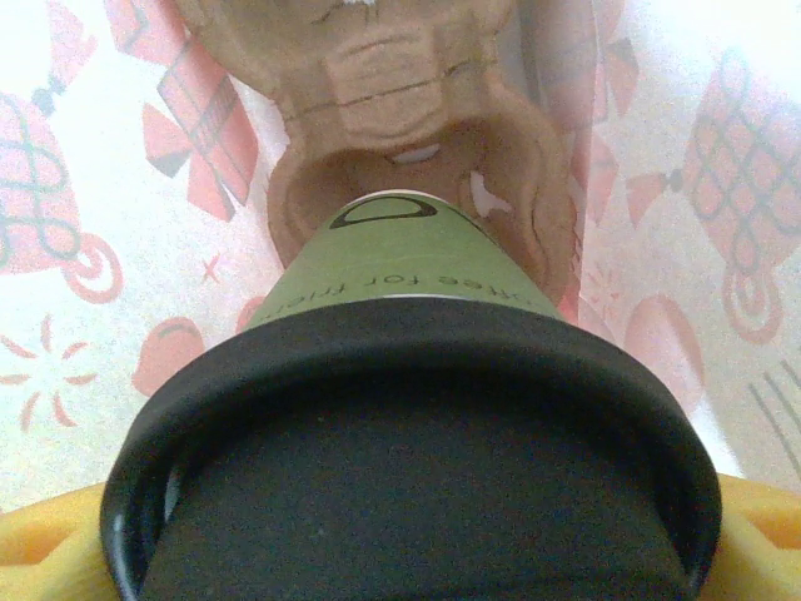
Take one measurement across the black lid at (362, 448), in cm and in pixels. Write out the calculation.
Actual size ≈ 7.2 cm
Endpoints: (123, 448), (702, 448)
Size in pixels = 702 − 123 = 579 px
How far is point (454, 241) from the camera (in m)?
0.095
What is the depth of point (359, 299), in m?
0.067
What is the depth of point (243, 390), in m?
0.057
